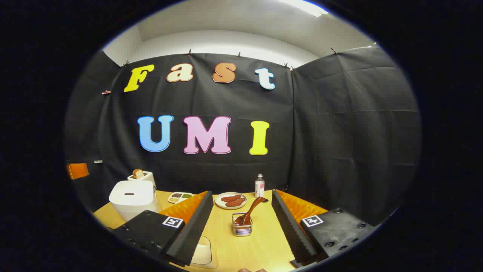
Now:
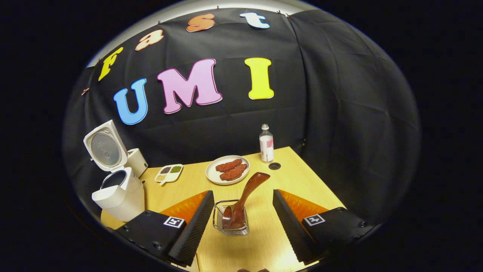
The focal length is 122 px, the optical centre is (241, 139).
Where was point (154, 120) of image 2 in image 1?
[173, 155]
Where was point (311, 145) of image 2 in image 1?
[291, 189]
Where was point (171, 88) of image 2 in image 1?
[193, 133]
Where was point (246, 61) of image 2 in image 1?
[252, 123]
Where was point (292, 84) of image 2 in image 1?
[282, 143]
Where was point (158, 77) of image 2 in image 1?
[184, 120]
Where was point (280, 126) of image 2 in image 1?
[269, 174]
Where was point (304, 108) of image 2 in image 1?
[289, 161]
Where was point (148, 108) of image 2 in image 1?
[170, 143]
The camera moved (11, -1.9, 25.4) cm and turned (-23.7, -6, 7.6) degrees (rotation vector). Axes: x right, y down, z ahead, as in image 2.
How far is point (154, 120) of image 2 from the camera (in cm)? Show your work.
In image 1: (173, 155)
Lens distortion: too large to triangulate
Estimated depth ~ 60.0 cm
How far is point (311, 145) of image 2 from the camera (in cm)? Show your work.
In image 1: (291, 189)
Lens distortion: too large to triangulate
Estimated depth ~ 85.5 cm
